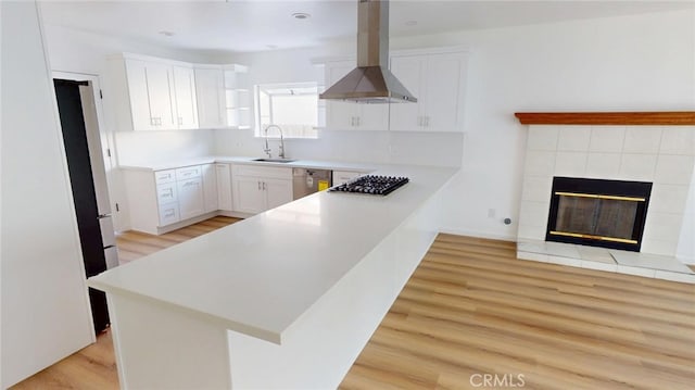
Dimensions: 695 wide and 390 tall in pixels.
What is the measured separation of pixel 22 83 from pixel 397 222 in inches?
85.9

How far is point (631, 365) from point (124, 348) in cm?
277

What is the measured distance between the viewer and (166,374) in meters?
1.26

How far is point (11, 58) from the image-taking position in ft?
6.21

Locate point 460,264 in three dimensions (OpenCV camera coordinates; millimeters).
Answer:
(1179, 722, 3713)

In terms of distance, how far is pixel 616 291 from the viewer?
3.14 metres

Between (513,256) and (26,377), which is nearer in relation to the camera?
(26,377)

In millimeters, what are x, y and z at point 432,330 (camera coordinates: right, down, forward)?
(611, 974, 2562)

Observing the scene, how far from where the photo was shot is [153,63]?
4.57 m

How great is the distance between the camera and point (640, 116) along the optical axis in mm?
3521

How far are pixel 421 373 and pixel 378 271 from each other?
649 millimetres

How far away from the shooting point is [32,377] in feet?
6.90

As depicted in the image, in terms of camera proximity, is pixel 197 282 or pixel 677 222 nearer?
pixel 197 282

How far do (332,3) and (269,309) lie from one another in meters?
2.76

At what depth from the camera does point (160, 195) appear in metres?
4.49

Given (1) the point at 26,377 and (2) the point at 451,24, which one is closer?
(1) the point at 26,377

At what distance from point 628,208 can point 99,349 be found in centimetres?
493

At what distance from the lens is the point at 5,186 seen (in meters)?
1.91

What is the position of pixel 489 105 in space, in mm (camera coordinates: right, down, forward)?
(1669, -1049, 4207)

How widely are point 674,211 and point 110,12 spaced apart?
5.82 m

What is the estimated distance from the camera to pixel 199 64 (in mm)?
5148

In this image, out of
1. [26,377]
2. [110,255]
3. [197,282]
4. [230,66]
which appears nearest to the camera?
[197,282]

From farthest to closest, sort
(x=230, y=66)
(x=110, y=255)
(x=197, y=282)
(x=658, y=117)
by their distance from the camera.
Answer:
(x=230, y=66)
(x=658, y=117)
(x=110, y=255)
(x=197, y=282)
